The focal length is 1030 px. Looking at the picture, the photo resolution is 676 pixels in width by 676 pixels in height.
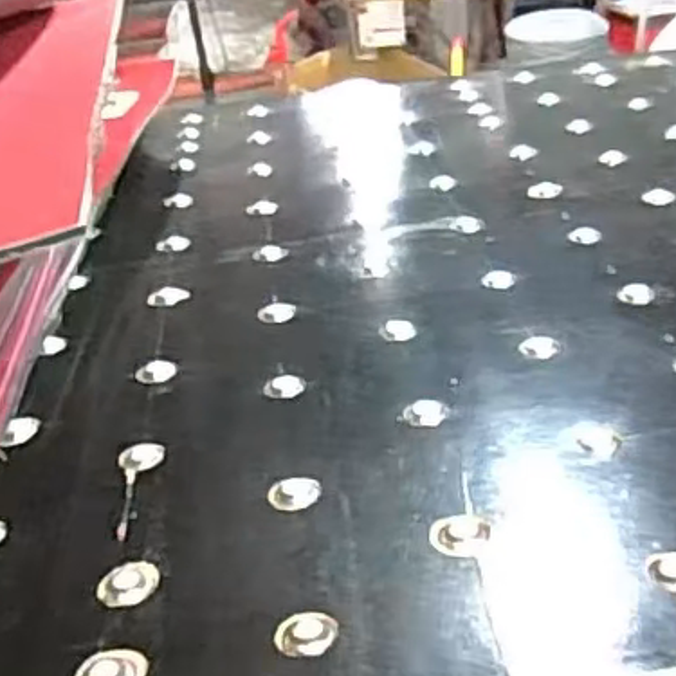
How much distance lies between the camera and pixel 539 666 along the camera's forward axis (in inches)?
20.57

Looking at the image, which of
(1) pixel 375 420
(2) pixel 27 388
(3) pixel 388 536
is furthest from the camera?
(2) pixel 27 388

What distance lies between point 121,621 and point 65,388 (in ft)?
1.20

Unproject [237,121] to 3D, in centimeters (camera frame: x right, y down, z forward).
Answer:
(-14.2, -30.5, 144.8)

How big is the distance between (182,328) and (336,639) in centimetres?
42.0

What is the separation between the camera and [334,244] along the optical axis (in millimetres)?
1036

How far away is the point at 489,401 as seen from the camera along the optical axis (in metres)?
0.73

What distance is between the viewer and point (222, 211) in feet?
3.78

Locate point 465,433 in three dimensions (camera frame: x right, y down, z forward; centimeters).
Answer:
(8.8, 6.5, 70.3)

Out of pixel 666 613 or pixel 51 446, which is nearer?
pixel 666 613

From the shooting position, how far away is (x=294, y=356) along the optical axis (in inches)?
32.90

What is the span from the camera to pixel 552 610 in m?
0.55

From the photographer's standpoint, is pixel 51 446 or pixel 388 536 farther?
pixel 51 446

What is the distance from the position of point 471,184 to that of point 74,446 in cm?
51.8

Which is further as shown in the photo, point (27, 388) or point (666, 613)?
point (27, 388)

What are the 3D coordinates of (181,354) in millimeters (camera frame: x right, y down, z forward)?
(-130, 13, 861)

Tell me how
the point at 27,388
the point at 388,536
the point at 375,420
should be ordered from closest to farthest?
the point at 388,536, the point at 375,420, the point at 27,388

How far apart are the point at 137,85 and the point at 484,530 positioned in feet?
3.14

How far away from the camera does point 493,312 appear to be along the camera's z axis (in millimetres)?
857

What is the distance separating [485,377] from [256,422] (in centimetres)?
17.2

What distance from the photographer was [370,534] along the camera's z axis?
24.25 inches

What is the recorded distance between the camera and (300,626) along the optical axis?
552 millimetres

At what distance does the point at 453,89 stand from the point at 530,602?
3.439 feet
